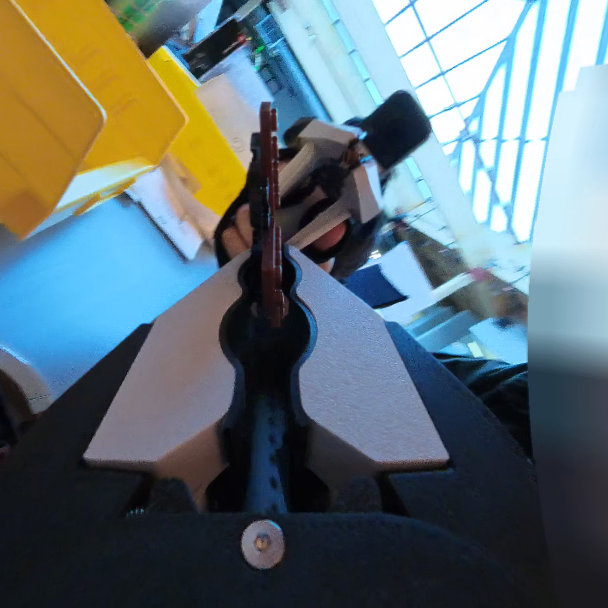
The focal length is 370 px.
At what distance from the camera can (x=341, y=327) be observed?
95 mm

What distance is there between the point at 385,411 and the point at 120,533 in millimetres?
49

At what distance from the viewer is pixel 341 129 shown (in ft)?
0.540

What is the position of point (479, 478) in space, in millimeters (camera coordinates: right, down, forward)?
(28, 28, 65)

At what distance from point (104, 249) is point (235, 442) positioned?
0.257 meters

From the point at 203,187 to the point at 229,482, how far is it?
0.425 m

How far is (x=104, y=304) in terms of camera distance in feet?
0.799

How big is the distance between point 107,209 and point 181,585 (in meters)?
0.339

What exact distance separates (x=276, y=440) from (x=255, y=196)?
0.860 feet

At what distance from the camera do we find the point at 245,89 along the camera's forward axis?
149.0 cm

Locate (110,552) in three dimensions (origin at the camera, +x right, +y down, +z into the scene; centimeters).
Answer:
(-2.6, 3.3, 4.9)

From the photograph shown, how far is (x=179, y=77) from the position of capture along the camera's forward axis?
0.493m

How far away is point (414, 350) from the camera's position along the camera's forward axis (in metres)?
0.090

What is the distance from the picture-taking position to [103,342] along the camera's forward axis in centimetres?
22.3

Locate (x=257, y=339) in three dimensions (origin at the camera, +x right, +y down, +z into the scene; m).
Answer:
(-0.052, 0.038, 0.403)

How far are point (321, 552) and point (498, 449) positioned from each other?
3.8 cm

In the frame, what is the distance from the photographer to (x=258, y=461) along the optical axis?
0.270 metres

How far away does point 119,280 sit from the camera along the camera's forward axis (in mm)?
276
